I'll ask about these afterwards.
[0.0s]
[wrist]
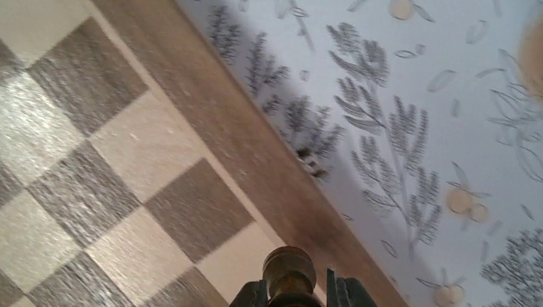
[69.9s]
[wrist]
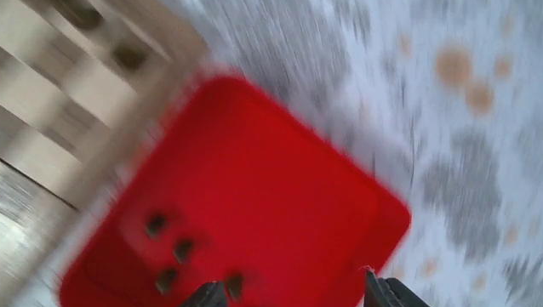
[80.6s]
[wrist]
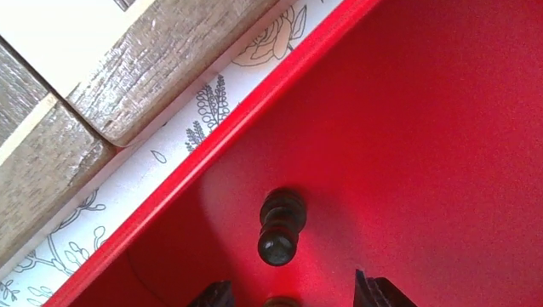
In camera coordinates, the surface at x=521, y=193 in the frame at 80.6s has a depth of 4.4in.
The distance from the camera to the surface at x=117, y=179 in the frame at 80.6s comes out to 5.1in.
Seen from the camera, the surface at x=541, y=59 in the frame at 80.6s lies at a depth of 3.9in.
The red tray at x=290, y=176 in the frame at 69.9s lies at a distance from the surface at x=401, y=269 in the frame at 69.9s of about 5.5in.
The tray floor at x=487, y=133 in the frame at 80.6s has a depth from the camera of 4.2in.
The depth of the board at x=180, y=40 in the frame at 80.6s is 3.5in.
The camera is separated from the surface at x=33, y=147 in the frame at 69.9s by 9.7in.
